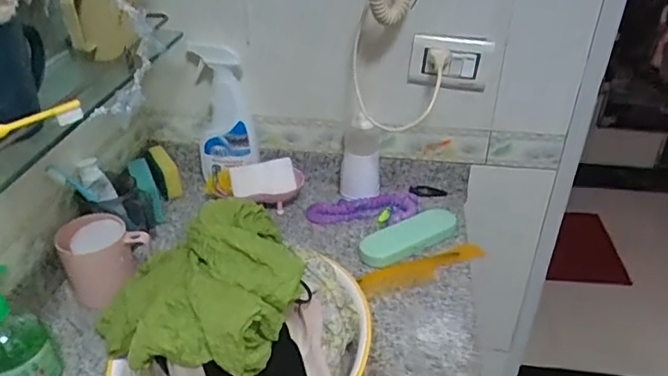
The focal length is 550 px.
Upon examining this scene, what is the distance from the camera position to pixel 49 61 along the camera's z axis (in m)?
0.692

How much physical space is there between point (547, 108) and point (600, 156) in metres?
1.477

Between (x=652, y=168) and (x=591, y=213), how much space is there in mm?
401

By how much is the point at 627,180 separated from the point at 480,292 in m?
1.500

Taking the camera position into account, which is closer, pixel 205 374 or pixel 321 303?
pixel 205 374

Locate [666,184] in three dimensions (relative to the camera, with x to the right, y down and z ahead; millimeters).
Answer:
(1411, -16, 2318)

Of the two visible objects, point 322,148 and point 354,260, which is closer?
point 354,260

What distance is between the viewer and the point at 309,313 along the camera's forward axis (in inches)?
25.17

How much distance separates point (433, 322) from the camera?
27.93 inches

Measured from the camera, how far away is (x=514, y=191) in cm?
94.3

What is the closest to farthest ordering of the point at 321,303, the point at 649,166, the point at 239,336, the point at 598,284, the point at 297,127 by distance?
the point at 239,336 < the point at 321,303 < the point at 297,127 < the point at 598,284 < the point at 649,166

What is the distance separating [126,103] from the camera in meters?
0.571

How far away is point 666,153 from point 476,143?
1779mm

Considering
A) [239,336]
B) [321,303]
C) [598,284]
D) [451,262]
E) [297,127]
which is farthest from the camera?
[598,284]

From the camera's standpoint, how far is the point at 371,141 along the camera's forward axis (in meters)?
0.899

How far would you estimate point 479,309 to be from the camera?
1.118 meters

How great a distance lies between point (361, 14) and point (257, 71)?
0.897ft

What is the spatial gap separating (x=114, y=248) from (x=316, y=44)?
40.2cm

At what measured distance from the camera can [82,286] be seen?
69.6 centimetres

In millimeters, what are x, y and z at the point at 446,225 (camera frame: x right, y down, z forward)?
(177, 59, 856)

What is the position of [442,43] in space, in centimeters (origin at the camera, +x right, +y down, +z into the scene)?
(15.6, -20.8, 78.5)

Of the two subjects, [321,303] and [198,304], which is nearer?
[198,304]

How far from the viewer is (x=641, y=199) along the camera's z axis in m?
2.251
